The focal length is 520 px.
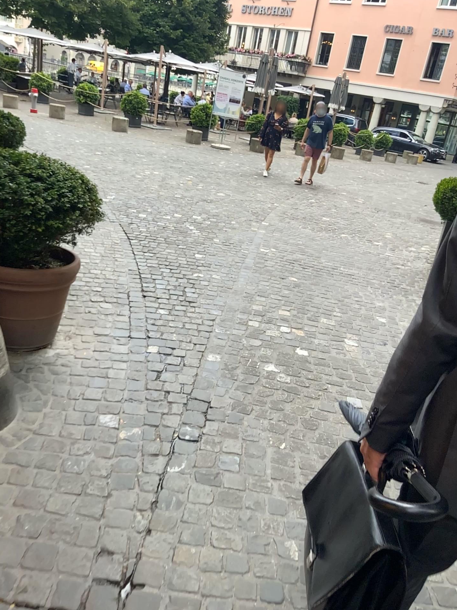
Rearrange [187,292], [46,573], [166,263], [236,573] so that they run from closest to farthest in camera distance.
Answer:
[46,573] < [236,573] < [187,292] < [166,263]

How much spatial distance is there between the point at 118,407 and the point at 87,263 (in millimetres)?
2143

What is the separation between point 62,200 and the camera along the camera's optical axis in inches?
93.9

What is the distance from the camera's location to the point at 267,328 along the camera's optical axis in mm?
3583

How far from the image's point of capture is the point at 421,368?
875 mm

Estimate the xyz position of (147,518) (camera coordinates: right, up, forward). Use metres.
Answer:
(-0.28, -0.74, 1.81)

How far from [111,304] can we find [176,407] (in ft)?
4.19

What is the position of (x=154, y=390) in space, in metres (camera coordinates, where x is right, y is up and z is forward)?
(-0.37, -0.43, 2.59)

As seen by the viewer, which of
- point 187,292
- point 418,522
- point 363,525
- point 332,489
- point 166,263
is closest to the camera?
point 418,522

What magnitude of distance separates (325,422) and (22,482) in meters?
1.40

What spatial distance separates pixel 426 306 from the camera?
0.88 metres

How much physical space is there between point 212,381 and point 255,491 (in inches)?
33.3

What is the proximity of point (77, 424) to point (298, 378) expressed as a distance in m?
1.28

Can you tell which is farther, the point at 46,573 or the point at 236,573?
the point at 236,573

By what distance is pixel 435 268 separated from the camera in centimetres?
90

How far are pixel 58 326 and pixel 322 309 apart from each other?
207 cm

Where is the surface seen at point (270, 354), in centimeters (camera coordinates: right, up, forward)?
(25, -31, 319)

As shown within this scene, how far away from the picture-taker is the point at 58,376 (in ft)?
8.30

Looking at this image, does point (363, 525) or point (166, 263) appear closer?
point (363, 525)

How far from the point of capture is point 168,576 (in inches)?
63.0

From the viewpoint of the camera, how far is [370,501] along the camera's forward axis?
1.01 meters

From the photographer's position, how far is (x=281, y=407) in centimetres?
262

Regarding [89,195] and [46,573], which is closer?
[46,573]
